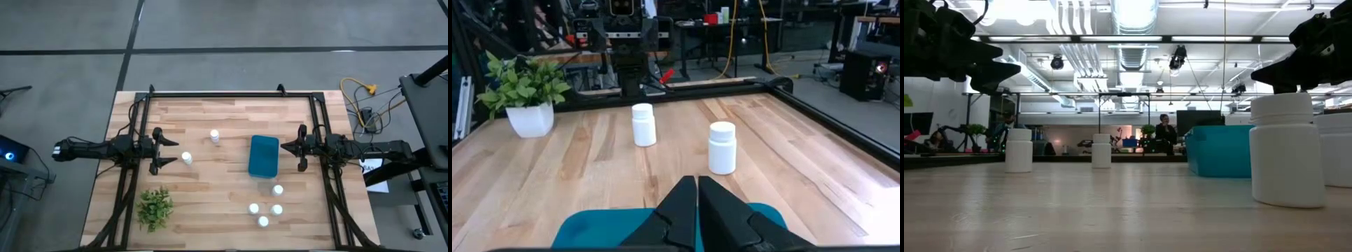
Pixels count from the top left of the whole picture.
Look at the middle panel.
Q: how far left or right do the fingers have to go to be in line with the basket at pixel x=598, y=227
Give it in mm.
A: 78 mm left
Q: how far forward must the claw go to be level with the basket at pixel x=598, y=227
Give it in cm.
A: 11.4 cm
